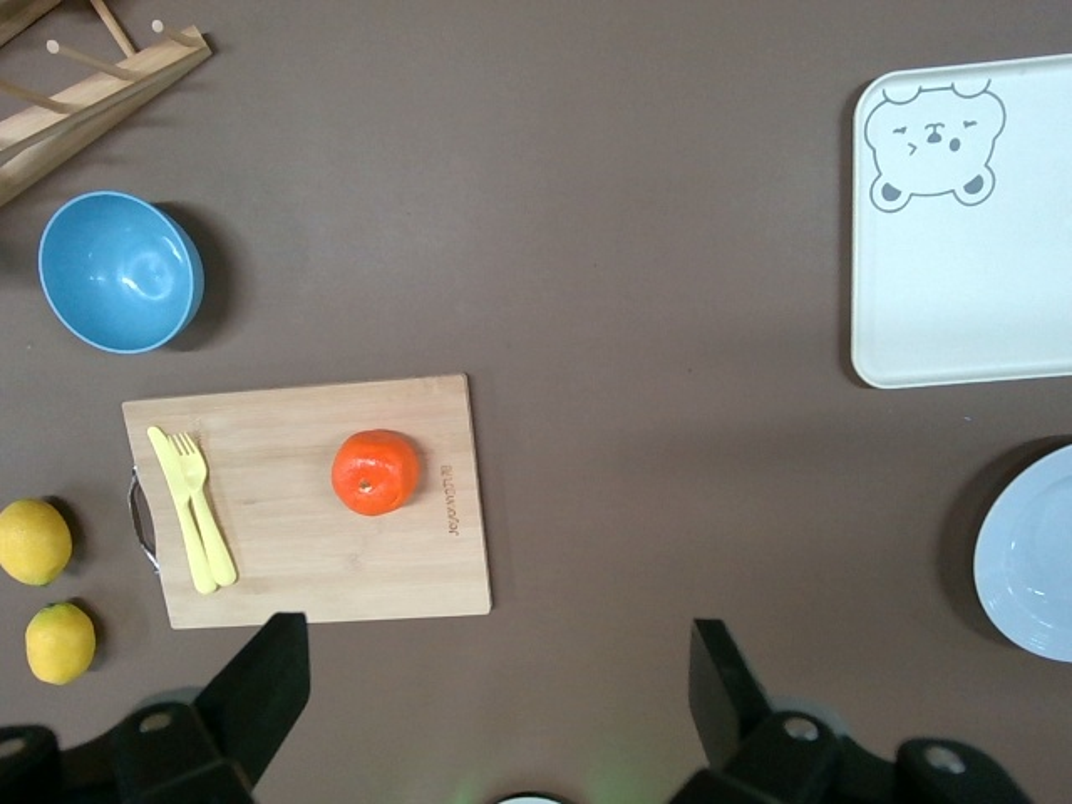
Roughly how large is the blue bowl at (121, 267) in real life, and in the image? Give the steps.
Physical span ~ 12.8 cm
Edge pixels: (65, 325), (171, 219)
Apparent span = sqrt((171 - 65)**2 + (325 - 219)**2) = 150 px
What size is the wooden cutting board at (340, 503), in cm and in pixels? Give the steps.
Physical span ~ 32.2 cm
Edge pixels: (153, 519), (477, 493)
Apparent span = sqrt((477 - 153)**2 + (519 - 493)**2) = 325 px
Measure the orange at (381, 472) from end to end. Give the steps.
Physical span ~ 7.4 cm
Edge pixels: (332, 472), (419, 472)
Apparent span = 419 - 332 = 87 px
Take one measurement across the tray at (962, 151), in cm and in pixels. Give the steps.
Physical span ~ 26.8 cm
Edge pixels: (961, 66), (961, 382)
Apparent span = 382 - 66 = 316 px
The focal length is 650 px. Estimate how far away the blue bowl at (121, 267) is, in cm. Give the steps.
Distance from the camera = focal length * physical span / apparent span = 650 * 12.8 / 150 = 55.5 cm
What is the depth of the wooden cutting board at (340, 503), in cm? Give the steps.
Distance from the camera = focal length * physical span / apparent span = 650 * 32.2 / 325 = 64.4 cm
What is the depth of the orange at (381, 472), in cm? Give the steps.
Distance from the camera = focal length * physical span / apparent span = 650 * 7.4 / 87 = 55.3 cm
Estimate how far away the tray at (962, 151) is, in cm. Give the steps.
Distance from the camera = focal length * physical span / apparent span = 650 * 26.8 / 316 = 55.1 cm
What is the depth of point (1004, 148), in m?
0.546
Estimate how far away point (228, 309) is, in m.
0.601
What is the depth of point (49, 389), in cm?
62.2
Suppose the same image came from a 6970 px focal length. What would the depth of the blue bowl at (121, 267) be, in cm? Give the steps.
Distance from the camera = focal length * physical span / apparent span = 6970 * 12.8 / 150 = 594.8 cm
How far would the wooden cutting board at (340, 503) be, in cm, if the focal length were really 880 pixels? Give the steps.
Distance from the camera = focal length * physical span / apparent span = 880 * 32.2 / 325 = 87.2 cm
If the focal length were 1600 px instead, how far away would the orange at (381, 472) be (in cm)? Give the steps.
Distance from the camera = focal length * physical span / apparent span = 1600 * 7.4 / 87 = 136.1 cm
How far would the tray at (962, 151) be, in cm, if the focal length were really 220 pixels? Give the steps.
Distance from the camera = focal length * physical span / apparent span = 220 * 26.8 / 316 = 18.7 cm
